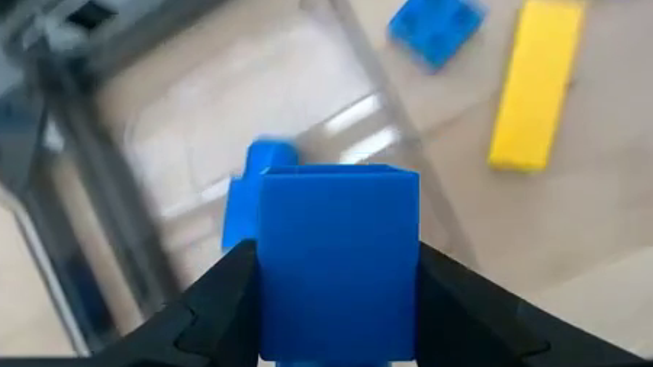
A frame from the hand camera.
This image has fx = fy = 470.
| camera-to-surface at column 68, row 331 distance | 28.5 centimeters |
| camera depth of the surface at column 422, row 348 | 9.0 centimeters |
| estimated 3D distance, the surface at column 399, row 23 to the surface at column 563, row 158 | 10.1 centimeters |
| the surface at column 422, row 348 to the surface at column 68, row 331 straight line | 27.5 centimeters |
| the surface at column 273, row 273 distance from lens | 9.0 centimeters |
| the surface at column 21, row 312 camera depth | 30.6 centimeters |
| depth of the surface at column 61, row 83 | 25.4 centimeters |
